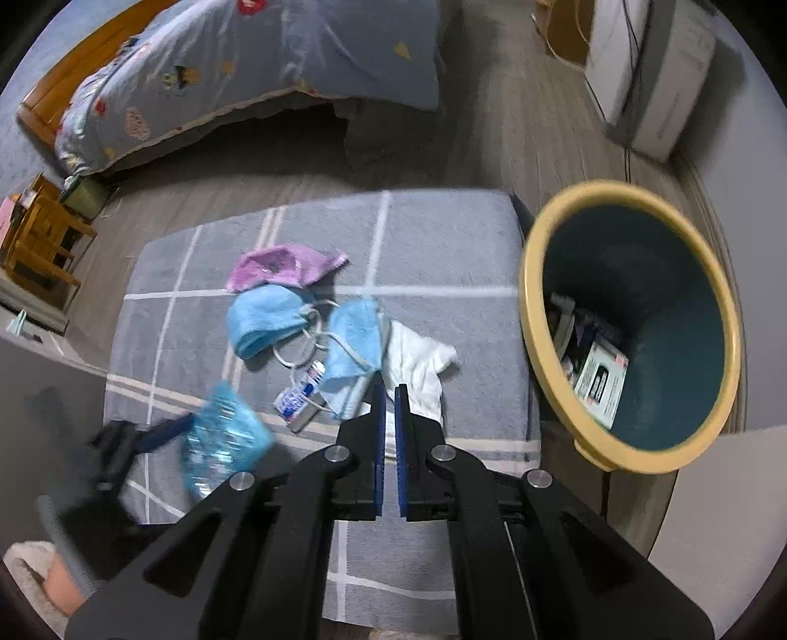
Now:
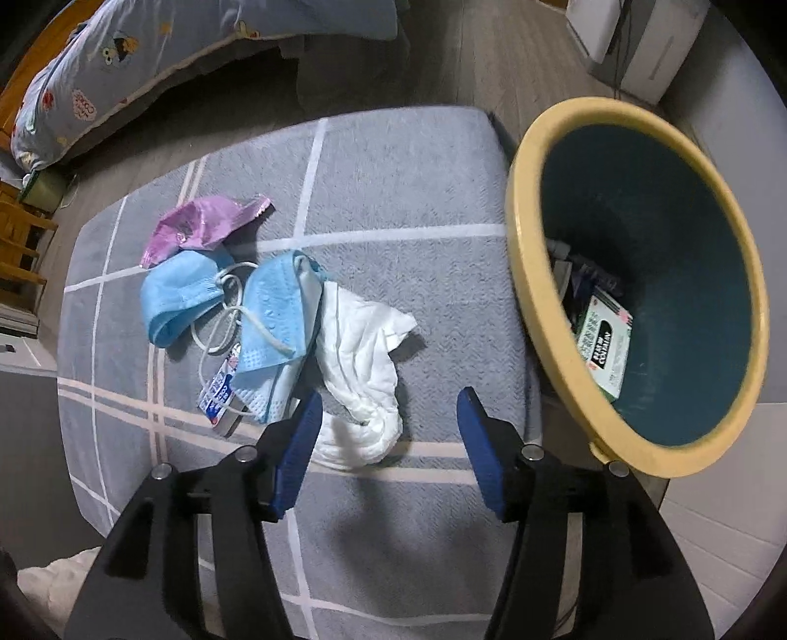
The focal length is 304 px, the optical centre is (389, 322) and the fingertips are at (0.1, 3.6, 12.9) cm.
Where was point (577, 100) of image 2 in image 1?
[581, 185]
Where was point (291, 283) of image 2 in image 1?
[372, 320]
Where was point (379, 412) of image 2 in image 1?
[427, 413]
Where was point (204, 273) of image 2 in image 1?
[290, 305]
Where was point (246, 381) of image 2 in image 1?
[330, 386]
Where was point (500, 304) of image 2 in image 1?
[513, 344]
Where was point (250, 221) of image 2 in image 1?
[331, 270]
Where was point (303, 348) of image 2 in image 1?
[379, 365]
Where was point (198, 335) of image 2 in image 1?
[278, 351]
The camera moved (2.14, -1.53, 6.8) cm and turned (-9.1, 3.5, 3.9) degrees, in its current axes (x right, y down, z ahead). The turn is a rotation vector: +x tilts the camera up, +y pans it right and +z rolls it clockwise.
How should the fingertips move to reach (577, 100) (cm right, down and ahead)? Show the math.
Same point in image 1: (581, 185)
Lens distortion: too large to triangulate
Depth ≈ 13.6 cm
Right of the camera ≈ 13.0 cm
Down from the camera ≈ -15.3 cm
From the fingertips = (right, down, depth) - fingertips = (13.0, -15.3, 13.6) - (0.1, 3.6, 12.9) = (12.9, -18.9, 0.7) cm
Is that point where the fingertips would close? no
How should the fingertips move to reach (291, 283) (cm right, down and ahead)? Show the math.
Same point in image 1: (372, 320)
Lens distortion: small
Corrected for the turn = (372, 320) rotated by (9.1, -3.5, -3.9) degrees = (351, 273)
Parallax in x = 351 - 291 = 60 px
Pixels from centre = 351 - 389 = -38 px
Depth = (focal length * move right - pixels from centre * move ahead) / parallax = (304 * 2.14 - (-38) * 6.8) / 60 = (650.56 - (-258.4)) / 60 = 908.96 / 60 = 15.1 cm
Right of the camera ≈ -5.1 cm
Down from the camera ≈ -2.0 cm
From the fingertips = (right, down, depth) - fingertips = (-5.1, -2.0, 15.1) - (0.1, 3.6, 12.9) = (-5.2, -5.6, 2.2) cm
Is that point where the fingertips would close? no
